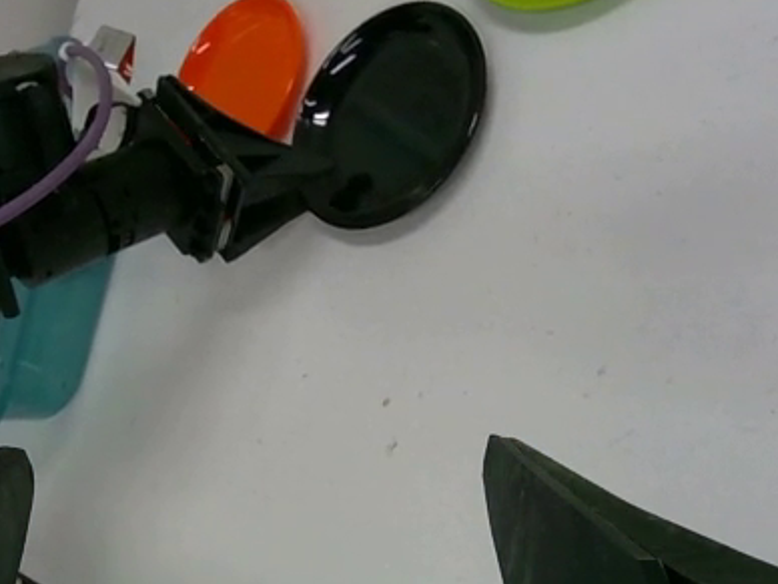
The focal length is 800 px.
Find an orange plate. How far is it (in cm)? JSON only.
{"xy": [243, 65], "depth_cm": 62.2}
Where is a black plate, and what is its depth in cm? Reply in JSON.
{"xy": [394, 101], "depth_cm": 50.4}
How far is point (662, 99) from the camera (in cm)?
38.8
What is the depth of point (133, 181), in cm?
45.1
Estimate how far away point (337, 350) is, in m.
0.503
